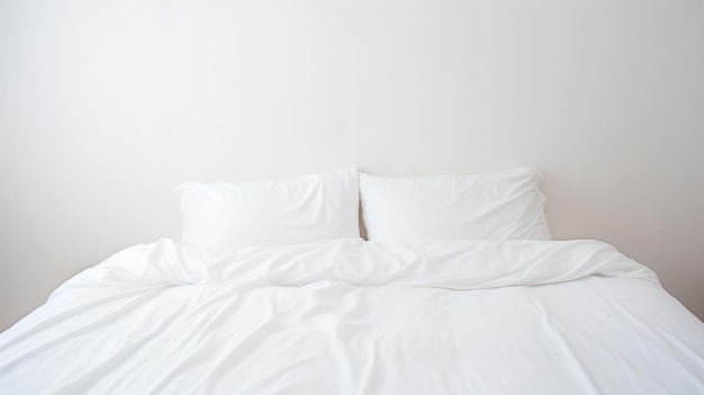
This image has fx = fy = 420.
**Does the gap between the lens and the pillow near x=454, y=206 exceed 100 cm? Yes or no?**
yes

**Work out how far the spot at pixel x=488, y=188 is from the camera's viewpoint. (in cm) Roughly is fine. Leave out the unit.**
160

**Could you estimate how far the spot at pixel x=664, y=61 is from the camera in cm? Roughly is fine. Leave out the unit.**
166

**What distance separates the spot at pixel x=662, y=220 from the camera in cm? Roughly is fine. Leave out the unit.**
176

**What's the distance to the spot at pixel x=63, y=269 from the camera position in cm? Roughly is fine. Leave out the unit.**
182

